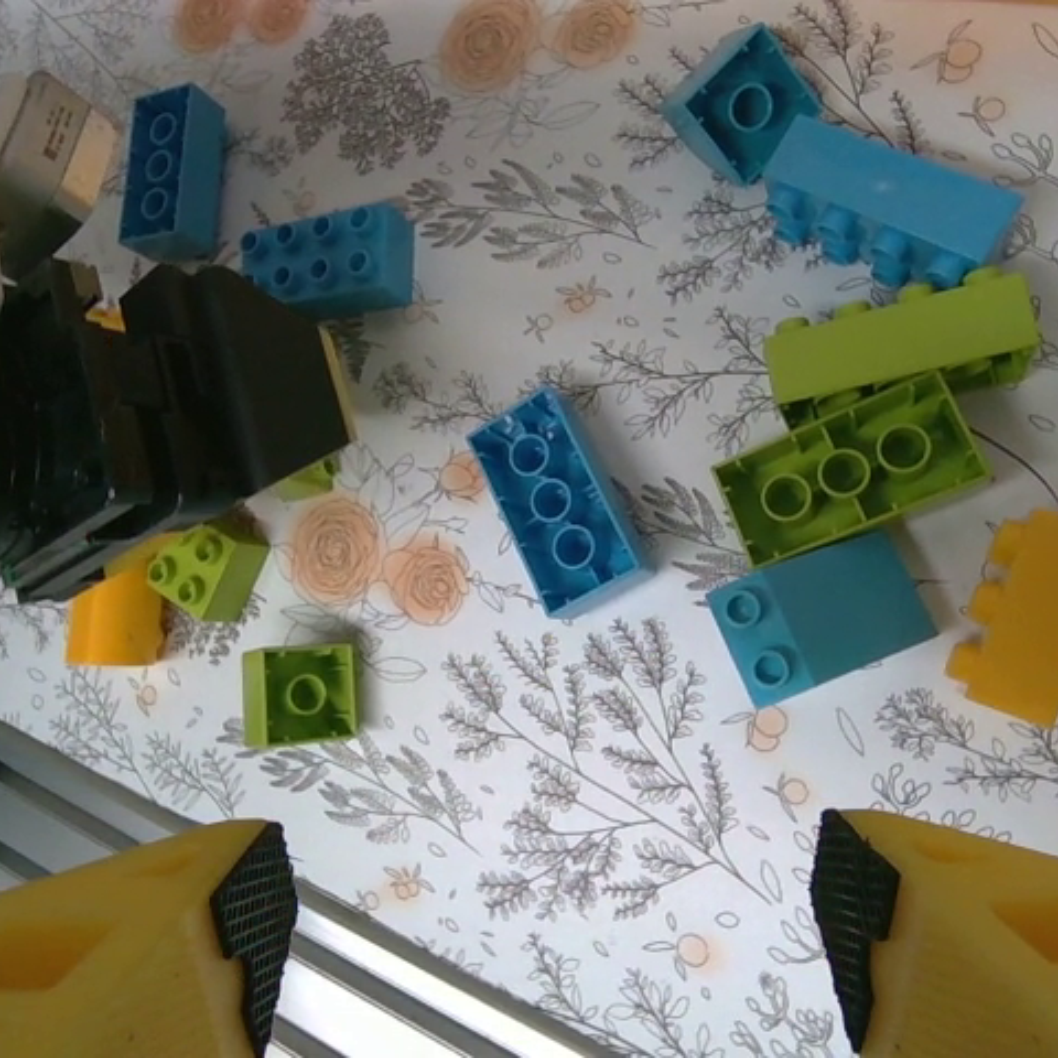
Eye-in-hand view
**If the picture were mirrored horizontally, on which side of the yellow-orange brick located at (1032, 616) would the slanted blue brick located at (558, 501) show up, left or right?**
right

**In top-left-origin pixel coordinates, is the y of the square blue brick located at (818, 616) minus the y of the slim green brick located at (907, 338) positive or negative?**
positive

